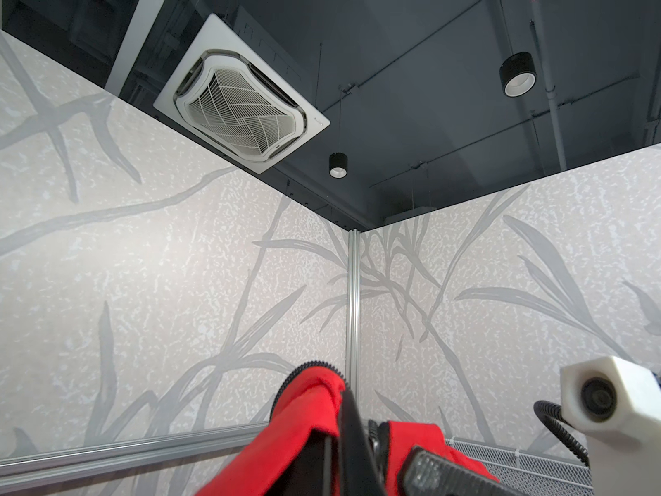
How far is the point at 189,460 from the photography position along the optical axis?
0.519 meters

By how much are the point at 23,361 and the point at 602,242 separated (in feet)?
3.351

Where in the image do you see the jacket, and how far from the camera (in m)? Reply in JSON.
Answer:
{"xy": [309, 412], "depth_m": 0.073}

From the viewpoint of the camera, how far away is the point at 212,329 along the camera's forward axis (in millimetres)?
596

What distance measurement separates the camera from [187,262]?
580 mm

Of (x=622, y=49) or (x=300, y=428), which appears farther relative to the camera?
(x=622, y=49)

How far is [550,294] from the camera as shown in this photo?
0.608m

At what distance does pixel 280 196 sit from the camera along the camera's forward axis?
0.802m

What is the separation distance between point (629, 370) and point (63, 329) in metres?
0.622

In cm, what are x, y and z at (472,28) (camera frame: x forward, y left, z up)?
(224.3, -116.2, 167.1)

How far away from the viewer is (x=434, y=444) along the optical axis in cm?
11.2

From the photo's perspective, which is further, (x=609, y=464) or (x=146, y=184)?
(x=146, y=184)

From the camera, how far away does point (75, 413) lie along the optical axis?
421 millimetres

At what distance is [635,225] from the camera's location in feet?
1.788

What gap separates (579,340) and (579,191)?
0.306 metres

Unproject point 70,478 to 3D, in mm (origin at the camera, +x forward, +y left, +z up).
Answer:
(376, 344, -286)

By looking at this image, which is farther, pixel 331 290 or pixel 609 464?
pixel 331 290

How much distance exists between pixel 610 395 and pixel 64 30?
9.800ft
